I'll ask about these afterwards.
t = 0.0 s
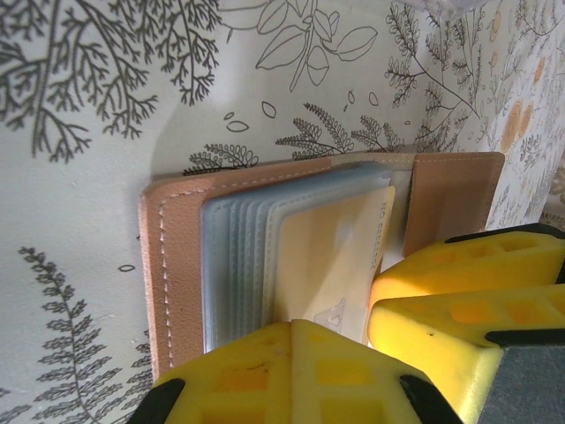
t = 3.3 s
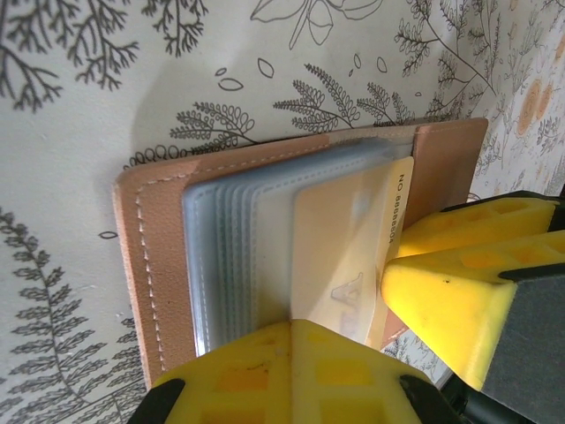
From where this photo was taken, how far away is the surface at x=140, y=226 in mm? 64 millimeters.
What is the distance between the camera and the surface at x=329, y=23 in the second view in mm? 88 millimeters.
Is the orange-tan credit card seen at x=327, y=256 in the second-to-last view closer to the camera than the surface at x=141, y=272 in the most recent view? No.
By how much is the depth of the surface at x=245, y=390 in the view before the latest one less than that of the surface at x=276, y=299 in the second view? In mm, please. 27 millimeters.
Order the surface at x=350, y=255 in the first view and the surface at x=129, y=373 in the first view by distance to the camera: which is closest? The surface at x=129, y=373 in the first view.
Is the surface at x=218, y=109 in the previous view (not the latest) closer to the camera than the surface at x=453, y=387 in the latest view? Yes.
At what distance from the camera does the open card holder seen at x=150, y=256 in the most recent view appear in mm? 67 millimeters.
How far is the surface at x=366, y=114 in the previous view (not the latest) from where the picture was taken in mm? 117 millimeters.
